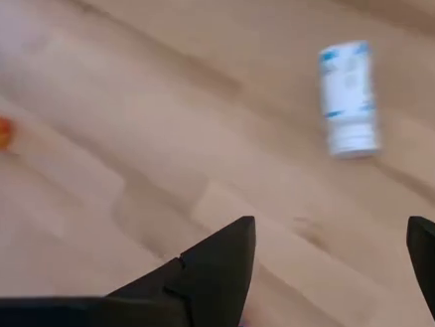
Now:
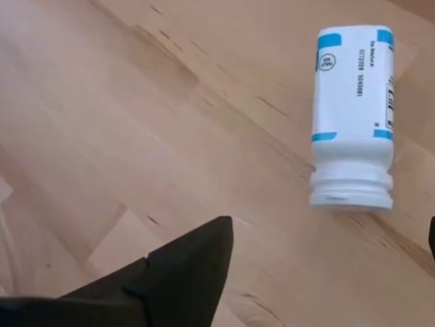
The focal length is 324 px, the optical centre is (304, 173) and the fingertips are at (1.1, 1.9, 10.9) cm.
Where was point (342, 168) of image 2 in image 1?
[347, 130]
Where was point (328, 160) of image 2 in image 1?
[338, 126]
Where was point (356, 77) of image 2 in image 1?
[347, 76]
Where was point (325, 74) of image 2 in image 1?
[328, 76]
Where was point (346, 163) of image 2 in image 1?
[349, 127]
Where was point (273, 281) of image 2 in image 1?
[316, 207]
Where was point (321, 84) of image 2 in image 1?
[327, 83]
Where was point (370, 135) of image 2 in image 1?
[360, 109]
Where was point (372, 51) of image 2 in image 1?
[355, 59]
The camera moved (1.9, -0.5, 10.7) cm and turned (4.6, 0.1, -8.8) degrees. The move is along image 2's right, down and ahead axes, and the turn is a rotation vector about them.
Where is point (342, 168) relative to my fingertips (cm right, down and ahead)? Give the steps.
Match in image 1: (347, 130)
Lens distortion: small
With the camera's turn undone = (347, 130) rotated by (-4.6, -0.1, 8.8) degrees = (350, 163)
Disparity in x = 350 - 342 = 8 px, too small to triangulate
Depth by eye ≈ 13.9 cm
Right of the camera = (x - centre x) × depth / focal length = (342 - 304) × 13.9 / 324 = 1.6 cm
Down from the camera = (y - centre y) × depth / focal length = (168 - 173) × 13.9 / 324 = -0.2 cm
From the fingertips = (right, down, depth) - fingertips = (1.6, -0.2, 13.9) - (1.1, 1.9, 10.9) = (0.5, -2.1, 3.0) cm
Would the fingertips close on that exact spot? no
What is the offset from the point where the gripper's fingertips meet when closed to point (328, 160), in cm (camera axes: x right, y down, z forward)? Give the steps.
Match in image 1: (338, 126)
Lens distortion: small
With the camera's turn undone = (338, 126) rotated by (-4.6, -0.1, 8.8) degrees = (342, 158)
Disparity in x = 342 - 328 = 14 px
Pixels from centre = 342 - 304 = 38 px
Depth = (focal length × move right - pixels from centre × move ahead) / disparity = (324 × 1.9 - 38 × 10.7) / 14 = (615.6 - 406.6) / 14 = 209 / 14 = 14.9 cm
Right of the camera = (x - centre x) × depth / focal length = (328 - 304) × 14.9 / 324 = 1.1 cm
Down from the camera = (y - centre y) × depth / focal length = (160 - 173) × 14.9 / 324 = -0.6 cm
From the fingertips = (right, down, depth) - fingertips = (1.1, -0.6, 14.9) - (1.1, 1.9, 10.9) = (0.0, -2.5, 4.0) cm
Would the fingertips close on that exact spot? no
